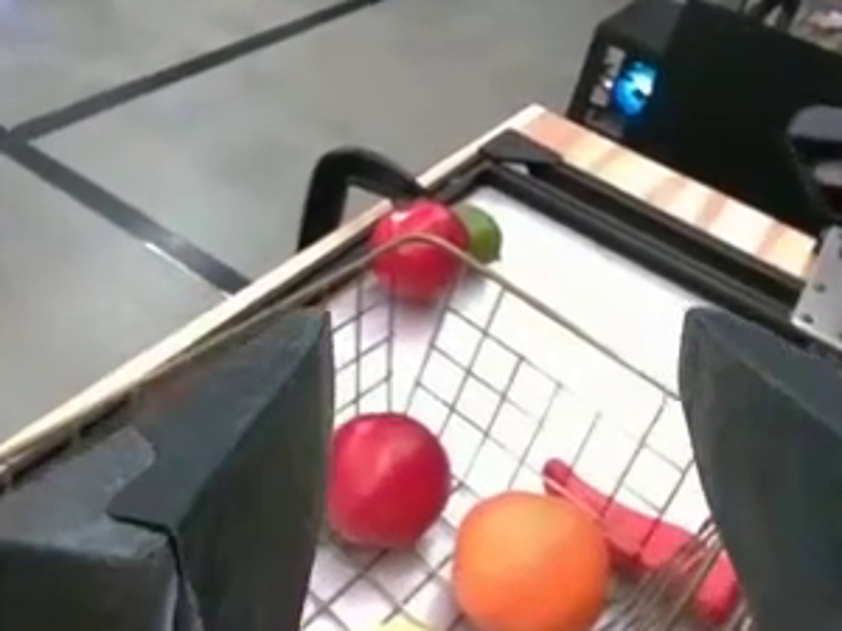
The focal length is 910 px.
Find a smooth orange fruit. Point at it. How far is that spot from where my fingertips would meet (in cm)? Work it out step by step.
Where the fingertips would meet: at (509, 355), depth ≈ 11.0 cm
Smooth orange fruit: at (531, 553), depth ≈ 42.4 cm
Ahead = object depth - fingertip depth = 42.4 - 11.0 = 31.4 cm
Right of the fingertips ≈ 4.0 cm
Down from the fingertips ≈ 14.8 cm
Distance = √(ahead² + right² + down²) = √(31.4² + 4.0² + 14.8²) = 34.9 cm
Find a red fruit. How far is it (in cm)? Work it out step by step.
Location: (388, 464)
Opposite edges: (388, 413), (388, 545)
Span in pixels = 545 - 413 = 132 px
Physical span ≈ 6.5 cm
Depth = focal length · physical span / span in pixels = 910 · 6.5 / 132 = 44.8 cm
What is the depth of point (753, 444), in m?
0.086
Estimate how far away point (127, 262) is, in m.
1.898
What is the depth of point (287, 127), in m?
2.544
